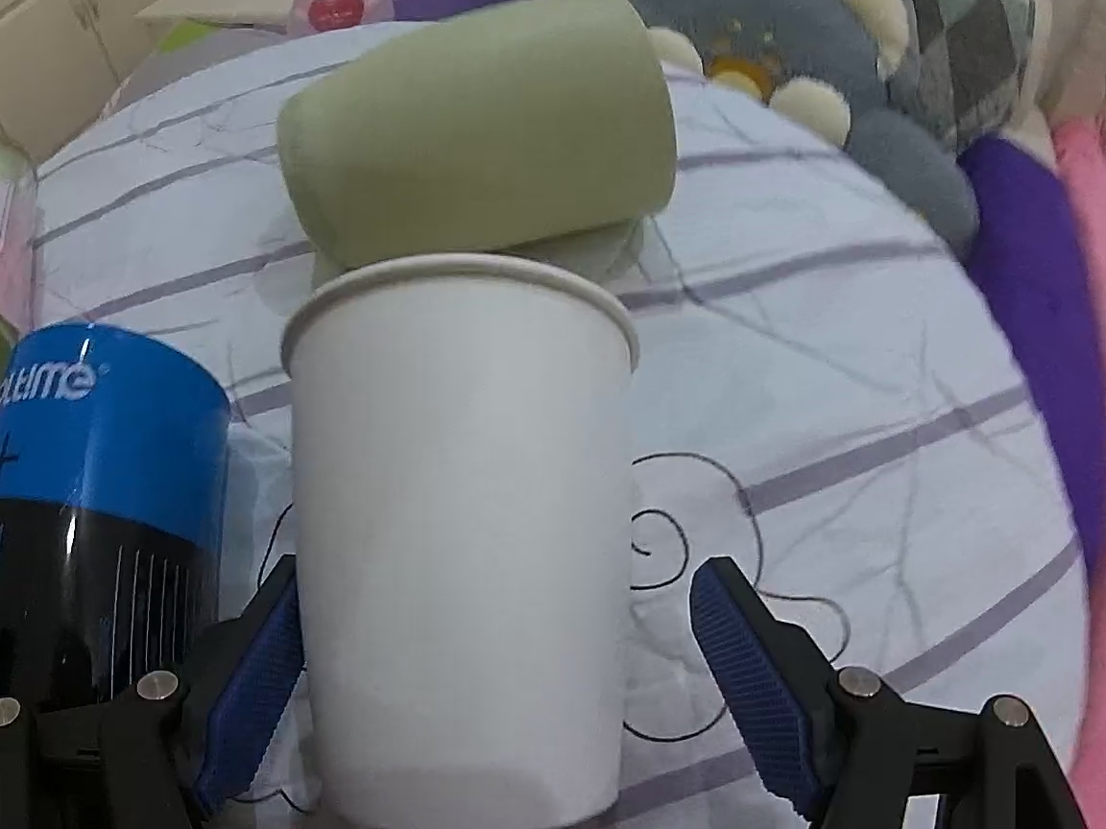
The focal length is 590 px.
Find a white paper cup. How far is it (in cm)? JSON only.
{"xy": [458, 390], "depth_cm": 8.8}
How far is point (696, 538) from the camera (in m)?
0.136
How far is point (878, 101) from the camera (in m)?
0.499
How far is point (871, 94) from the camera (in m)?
0.495
